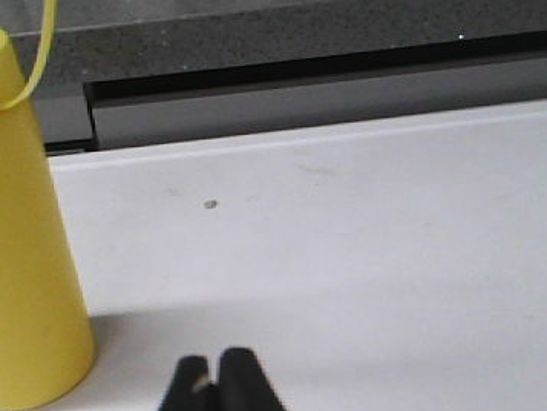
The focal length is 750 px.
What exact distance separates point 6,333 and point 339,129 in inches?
11.90

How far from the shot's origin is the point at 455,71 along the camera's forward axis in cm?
55.7

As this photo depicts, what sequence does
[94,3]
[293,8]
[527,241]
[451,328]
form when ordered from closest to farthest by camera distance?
[451,328] → [527,241] → [293,8] → [94,3]

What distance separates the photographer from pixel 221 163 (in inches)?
20.53

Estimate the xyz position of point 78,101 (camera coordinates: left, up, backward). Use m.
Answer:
(0.142, 0.075, -0.542)

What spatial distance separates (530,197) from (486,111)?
116 mm

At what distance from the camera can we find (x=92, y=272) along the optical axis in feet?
1.40

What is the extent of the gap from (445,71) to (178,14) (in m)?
0.20

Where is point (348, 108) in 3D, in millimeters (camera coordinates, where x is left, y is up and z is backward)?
(-55, 72, -565)

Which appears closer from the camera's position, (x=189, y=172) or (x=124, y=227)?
(x=124, y=227)

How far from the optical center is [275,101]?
1.827 feet

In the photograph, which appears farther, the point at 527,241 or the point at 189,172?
the point at 189,172

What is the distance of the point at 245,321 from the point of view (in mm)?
382

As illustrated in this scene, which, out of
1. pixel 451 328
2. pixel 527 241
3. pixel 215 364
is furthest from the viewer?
pixel 527 241

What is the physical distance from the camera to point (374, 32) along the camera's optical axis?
1.694 feet

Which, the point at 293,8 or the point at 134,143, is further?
the point at 134,143

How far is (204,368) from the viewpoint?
11.1 cm

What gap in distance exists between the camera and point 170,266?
1.401ft

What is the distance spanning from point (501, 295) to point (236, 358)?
11.82 inches

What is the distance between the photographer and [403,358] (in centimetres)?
35.3

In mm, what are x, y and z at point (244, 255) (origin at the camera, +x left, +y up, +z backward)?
(17, -28, -431)

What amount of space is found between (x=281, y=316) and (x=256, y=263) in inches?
1.88

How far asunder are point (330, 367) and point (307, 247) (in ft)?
0.31
